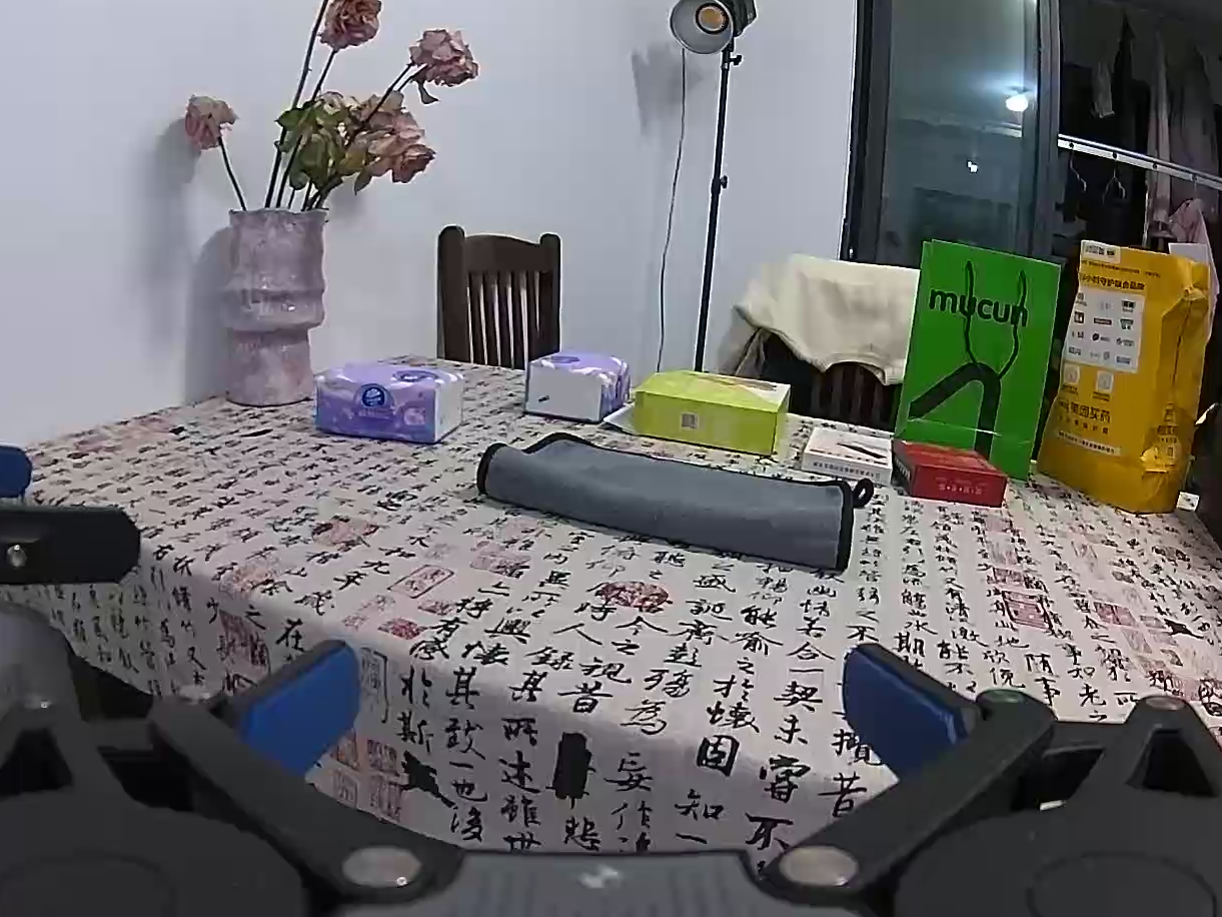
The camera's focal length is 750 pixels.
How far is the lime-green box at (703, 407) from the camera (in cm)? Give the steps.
Physical size ≈ 17.1 cm
Edges: (633, 395), (784, 421)
Size in the image = sqrt((784 - 633)^2 + (421 - 395)^2) = 153 px
Depth = focal length * physical size / size in the image = 750 * 17.1 / 153 = 83.8 cm
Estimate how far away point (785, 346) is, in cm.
169.2
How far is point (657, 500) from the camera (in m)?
0.550
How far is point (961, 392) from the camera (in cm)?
82.6
